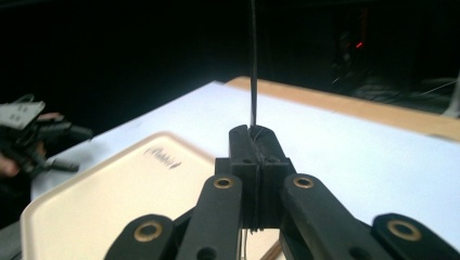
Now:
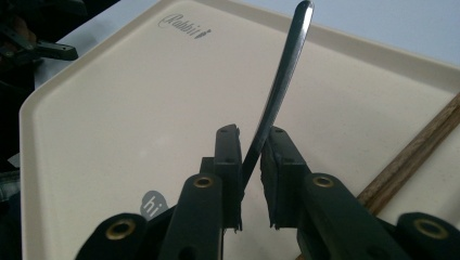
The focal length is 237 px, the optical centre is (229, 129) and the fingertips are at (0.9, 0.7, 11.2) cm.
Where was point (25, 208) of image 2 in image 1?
out of view
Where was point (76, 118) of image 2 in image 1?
[73, 222]
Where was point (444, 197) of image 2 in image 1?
out of view
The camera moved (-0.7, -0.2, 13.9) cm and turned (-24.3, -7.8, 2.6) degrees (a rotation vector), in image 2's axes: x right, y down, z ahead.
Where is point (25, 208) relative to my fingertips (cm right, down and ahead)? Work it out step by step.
Same point in image 1: out of view, so can't triangulate
Estimated depth ≈ 17.8 cm
Right of the camera ≈ -15.5 cm
Down from the camera ≈ 6.0 cm
From the fingertips = (right, down, depth) - fingertips = (-15.5, 6.0, 17.8) - (0.9, 0.7, 11.2) = (-16.4, 5.3, 6.6) cm
Between the fingers? no
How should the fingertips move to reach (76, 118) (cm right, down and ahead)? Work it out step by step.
Same point in image 1: (73, 222)
Lens distortion: small
Corrected for the turn = (73, 222) rotated by (24.3, 7.8, -2.6) degrees = (126, 120)
Disparity in x = 126 - 76 = 50 px
Pixels from centre = 126 - 229 = -103 px
Depth = (focal length × move right - pixels from centre × move ahead) / disparity = (237 × (-0.7) - (-103) × 13.9) / 50 = (-165.9 - (-1431.7)) / 50 = 1265.8 / 50 = 25.3 cm
Right of the camera ≈ -16.6 cm
Down from the camera ≈ -1.2 cm
From the fingertips = (right, down, depth) - fingertips = (-16.6, -1.2, 25.3) - (0.9, 0.7, 11.2) = (-17.5, -1.9, 14.1) cm
Between the fingers? no
